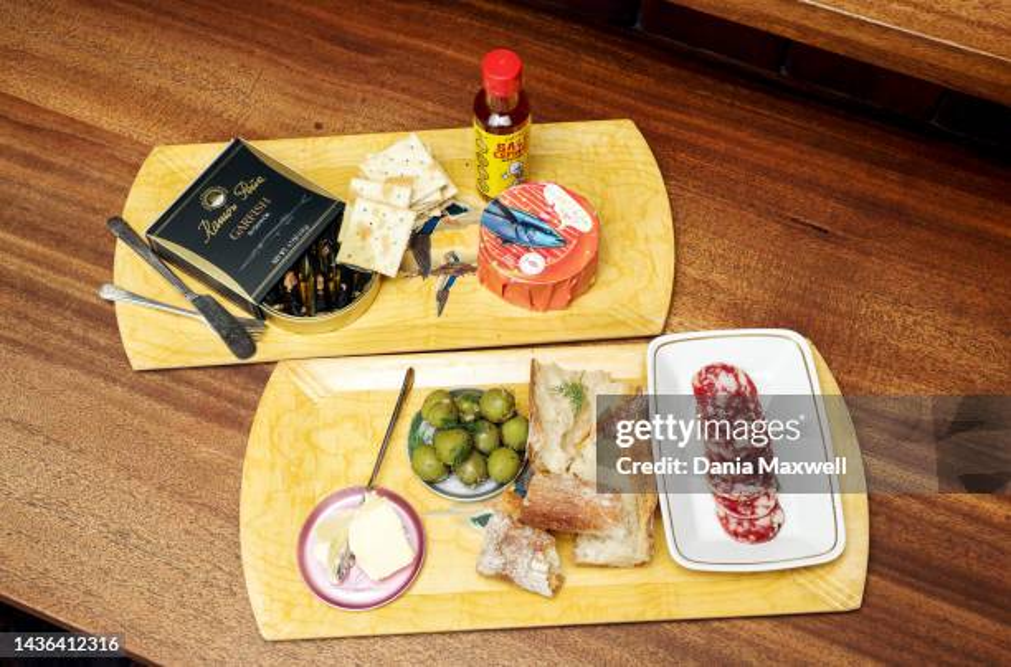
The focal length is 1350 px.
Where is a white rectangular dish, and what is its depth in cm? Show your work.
Pixel: (692, 496)
Edges: (722, 331), (768, 570)
Apparent span = sqrt((768 - 722)^2 + (570 - 331)^2) = 243 px
Actual span: about 16.1 cm
Distance = focal length * actual span / apparent span = 1350 * 16.1 / 243 = 89.4 cm
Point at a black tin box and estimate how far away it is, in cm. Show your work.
Pixel: (243, 223)
Edges: (161, 255), (329, 193)
Apparent span = sqrt((329 - 161)^2 + (255 - 193)^2) = 179 px
Actual span: about 12.6 cm
Distance = focal length * actual span / apparent span = 1350 * 12.6 / 179 = 95.0 cm
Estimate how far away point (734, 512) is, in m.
0.890
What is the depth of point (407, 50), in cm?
110.5
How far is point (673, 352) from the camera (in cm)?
93.9
